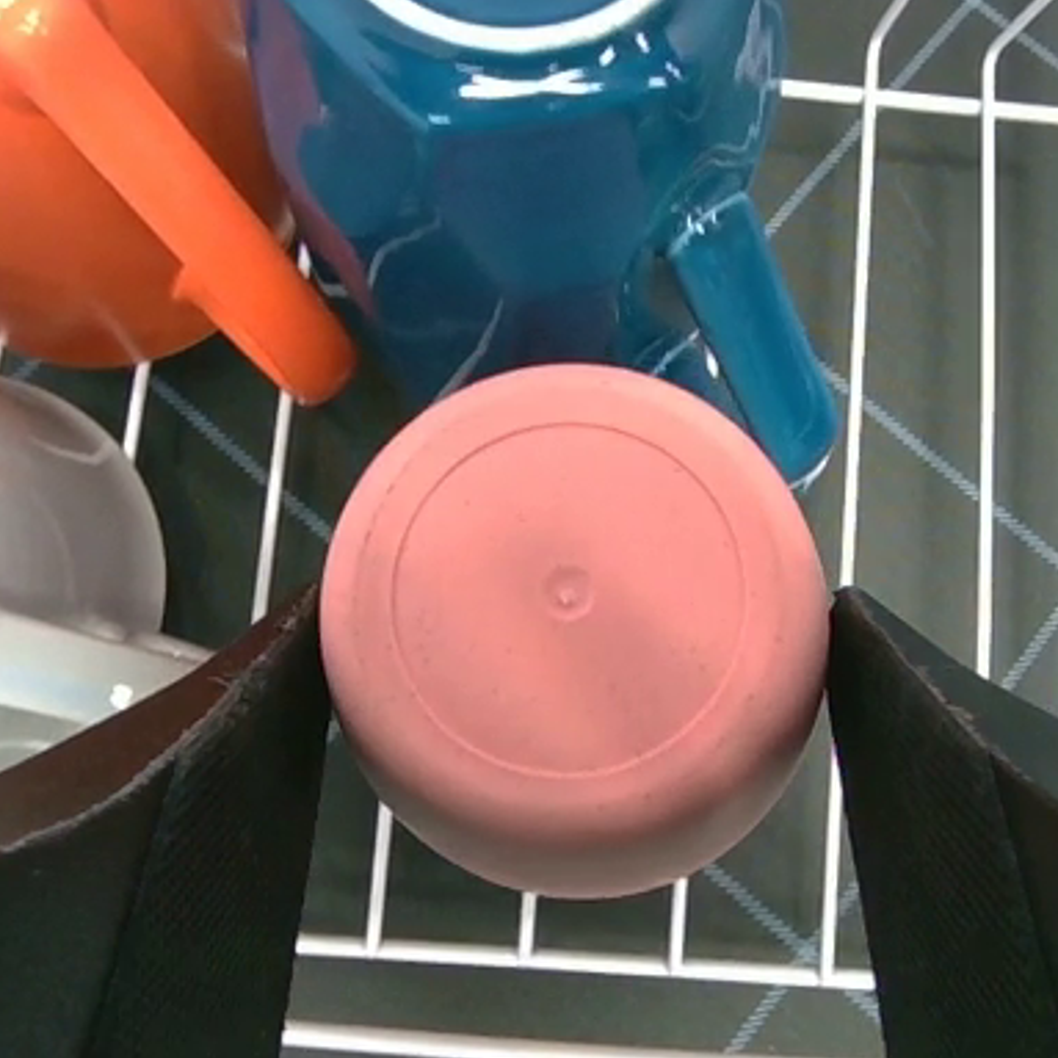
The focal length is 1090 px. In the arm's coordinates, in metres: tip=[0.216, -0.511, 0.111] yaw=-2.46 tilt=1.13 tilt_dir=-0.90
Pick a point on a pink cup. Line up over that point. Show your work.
Pink cup: pixel (578, 598)
Going straight down, the gripper lands at: (583, 627)
Gap right in the image ≈ -0.001 m
Gap up in the image ≈ 0.001 m
Image right, in the arm's axes = (cos(yaw), sin(yaw)) = (cos(-2.46), sin(-2.46)) = (-0.777, -0.630)
Image up, in the arm's axes = (-sin(yaw), cos(yaw)) = (0.630, -0.777)
Move = gap right × image right + gap up × image up = -0.001 × (-0.777, -0.630) + 0.001 × (0.630, -0.777) = (0.001, 0.000) m
Goal = tip + move = (0.216, -0.511) + (0.001, 0.000) = (0.217, -0.511) m
Distance to move = √(0.001² + 0.000²) = 0.001 m
Lined up before moving (within 0.02 m)? 0.001 < 0.02, so yes
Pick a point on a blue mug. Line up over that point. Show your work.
Blue mug: pixel (515, 26)
Going straight down, the gripper lands at: (583, 627)
Gap right in the image ≈ -0.008 m
Gap up in the image ≈ 0.062 m
Image right, in the arm's axes = (cos(yaw), sin(yaw)) = (cos(-2.46), sin(-2.46)) = (-0.777, -0.630)
Image up, in the arm's axes = (-sin(yaw), cos(yaw)) = (0.630, -0.777)
Move = gap right × image right + gap up × image up = -0.008 × (-0.777, -0.630) + 0.062 × (0.630, -0.777) = (0.045, -0.043) m
Goal = tip + move = (0.216, -0.511) + (0.045, -0.043) = (0.261, -0.554) m
Distance to move = √(0.045² + (-0.043)²) = 0.062 m
Lined up before moving (within 0.02 m)? 0.062 ≥ 0.02, so no
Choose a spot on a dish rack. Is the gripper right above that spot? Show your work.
Dish rack: pixel (810, 959)
Going straight down, the gripper lands at: (583, 627)
Gap right in the image ≈ 0.050 m
Gap up in the image ≈ -0.059 m
Image right, in the arm's axes = (cos(yaw), sin(yaw)) = (cos(-2.46), sin(-2.46)) = (-0.777, -0.630)
Image up, in the arm's axes = (-sin(yaw), cos(yaw)) = (0.630, -0.777)
Move = gap right × image right + gap up × image up = 0.050 × (-0.777, -0.630) + (-0.059) × (0.630, -0.777) = (-0.076, 0.014) m
Goal = tip + move = (0.216, -0.511) + (-0.076, 0.014) = (0.140, -0.497) m
Distance to move = √((-0.076)² + 0.014²) = 0.077 m
Lined up (within 0.02 m)? 0.077 ≥ 0.02, so no
